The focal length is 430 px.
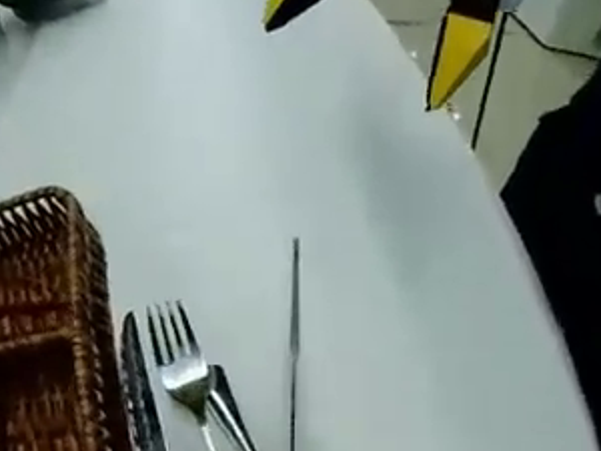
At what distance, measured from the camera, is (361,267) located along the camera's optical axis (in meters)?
0.272

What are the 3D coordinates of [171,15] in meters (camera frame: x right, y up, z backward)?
(-0.146, 0.247, -0.431)

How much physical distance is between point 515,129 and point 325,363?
1.465m

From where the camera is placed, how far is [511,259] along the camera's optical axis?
284mm

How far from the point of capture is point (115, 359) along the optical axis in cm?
22.5

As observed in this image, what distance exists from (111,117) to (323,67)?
19.9 cm

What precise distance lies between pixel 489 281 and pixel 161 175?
0.249 meters

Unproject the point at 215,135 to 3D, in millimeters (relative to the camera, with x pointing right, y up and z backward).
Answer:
(-67, 72, -327)

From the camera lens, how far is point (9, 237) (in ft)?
0.810

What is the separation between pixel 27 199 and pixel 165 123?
5.44 inches

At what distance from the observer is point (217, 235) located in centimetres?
27.8

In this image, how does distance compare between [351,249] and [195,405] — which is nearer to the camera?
[195,405]

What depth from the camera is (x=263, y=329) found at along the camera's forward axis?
9.67 inches

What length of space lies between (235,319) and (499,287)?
0.595ft

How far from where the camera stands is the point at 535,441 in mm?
213

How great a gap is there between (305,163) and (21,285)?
0.224 m

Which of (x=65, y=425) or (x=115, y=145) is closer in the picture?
(x=65, y=425)

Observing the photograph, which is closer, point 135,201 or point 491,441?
point 491,441

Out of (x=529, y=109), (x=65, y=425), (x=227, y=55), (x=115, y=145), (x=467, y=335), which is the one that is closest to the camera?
(x=65, y=425)

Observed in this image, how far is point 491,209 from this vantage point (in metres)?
0.307

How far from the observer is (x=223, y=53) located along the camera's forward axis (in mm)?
389

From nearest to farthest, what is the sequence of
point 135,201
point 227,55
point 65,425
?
point 65,425 < point 135,201 < point 227,55

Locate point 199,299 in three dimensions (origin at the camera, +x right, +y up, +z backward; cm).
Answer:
(-6.3, -4.5, -25.3)
